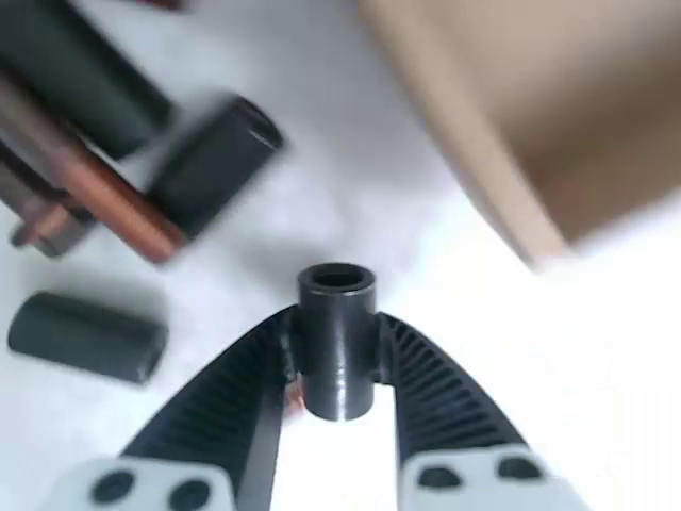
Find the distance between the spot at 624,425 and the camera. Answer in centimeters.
14.5 centimeters

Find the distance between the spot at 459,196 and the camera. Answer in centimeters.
11.5 centimeters

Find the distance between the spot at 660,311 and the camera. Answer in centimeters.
12.9 centimeters

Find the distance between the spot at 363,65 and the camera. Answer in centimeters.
10.3 centimeters

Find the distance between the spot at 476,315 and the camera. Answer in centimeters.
12.9 centimeters

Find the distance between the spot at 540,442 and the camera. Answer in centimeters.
14.7 centimeters

